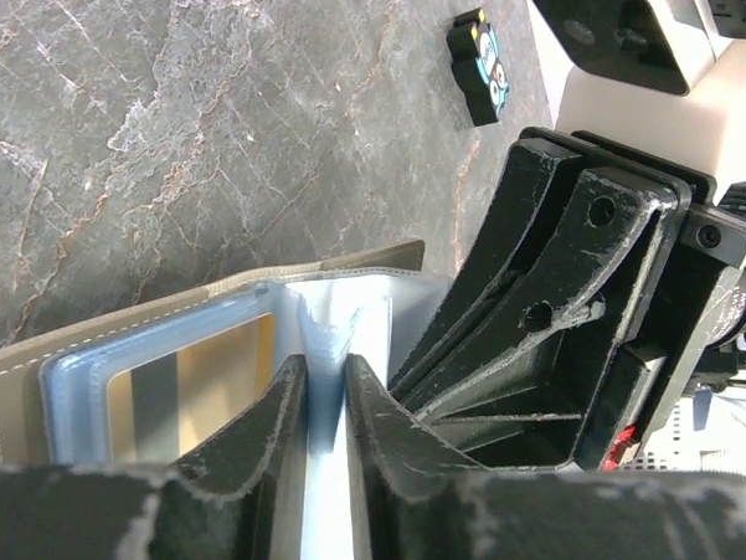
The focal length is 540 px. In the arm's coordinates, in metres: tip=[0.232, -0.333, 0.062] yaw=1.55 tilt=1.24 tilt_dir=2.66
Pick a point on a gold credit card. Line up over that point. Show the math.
Gold credit card: pixel (196, 391)
Where the gripper would land: (198, 368)
Gap right in the image ≈ -0.029 m
Gap up in the image ≈ -0.006 m
Image right, in the arm's axes = (cos(yaw), sin(yaw)) = (cos(1.55), sin(1.55)) = (0.021, 1.000)
Image up, in the arm's axes = (-sin(yaw), cos(yaw)) = (-1.000, 0.021)
Move = gap right × image right + gap up × image up = -0.029 × (0.021, 1.000) + (-0.006) × (-1.000, 0.021) = (0.005, -0.029) m
Target = tip + move = (0.232, -0.333) + (0.005, -0.029) = (0.237, -0.362) m
Length of the move = √(0.005² + (-0.029)²) = 0.029 m
Lined up before the move (within 0.02 m)? 0.029 ≥ 0.02, so no
